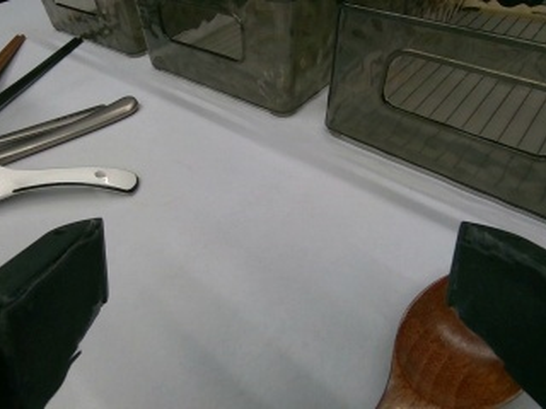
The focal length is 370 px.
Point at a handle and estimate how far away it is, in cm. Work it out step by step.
Position in the image: (106, 178)
Edges: (16, 179), (137, 179)
Apparent size = 137 - 16 = 121 px
Real size ≈ 7.0 cm
Distance from the camera = focal length × real size / apparent size = 370 × 7.0 / 121 = 21.4 cm
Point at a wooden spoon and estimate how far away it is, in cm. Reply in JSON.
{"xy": [447, 374], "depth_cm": 11.8}
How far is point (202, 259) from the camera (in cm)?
17.8
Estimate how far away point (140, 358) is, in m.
0.148
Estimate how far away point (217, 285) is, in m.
0.167
